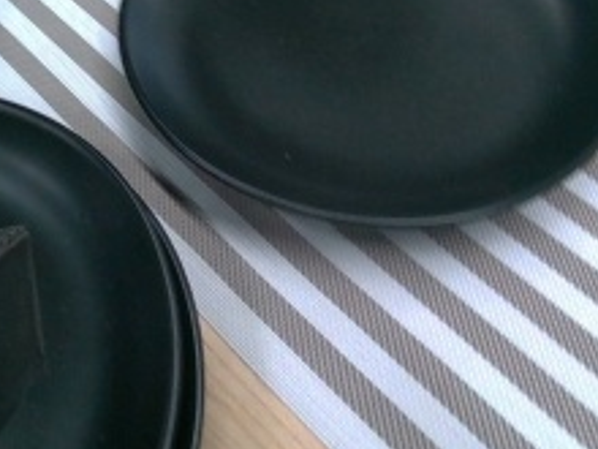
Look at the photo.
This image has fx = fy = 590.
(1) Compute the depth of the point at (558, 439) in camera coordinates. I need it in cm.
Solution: 19.5 cm
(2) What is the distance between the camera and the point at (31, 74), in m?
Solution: 0.260 m
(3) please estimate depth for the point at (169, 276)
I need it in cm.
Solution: 17.9 cm
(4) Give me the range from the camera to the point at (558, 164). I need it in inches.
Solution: 8.4 in
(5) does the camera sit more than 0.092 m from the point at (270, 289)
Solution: yes
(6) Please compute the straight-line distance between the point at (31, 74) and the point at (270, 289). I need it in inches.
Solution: 5.9 in
